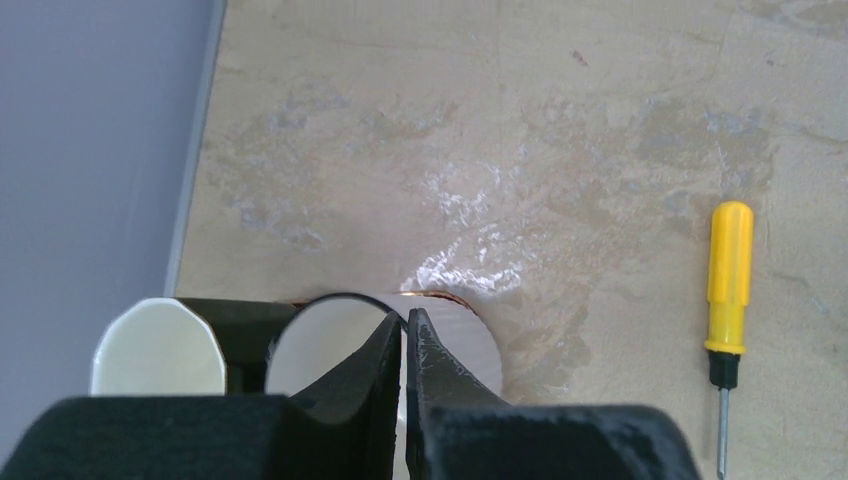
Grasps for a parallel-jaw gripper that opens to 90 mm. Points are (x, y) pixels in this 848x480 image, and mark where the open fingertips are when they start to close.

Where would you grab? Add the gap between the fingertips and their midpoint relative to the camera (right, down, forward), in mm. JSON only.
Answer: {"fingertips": [[683, 319], [758, 329]], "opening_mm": 37, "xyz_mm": [160, 44, 235]}

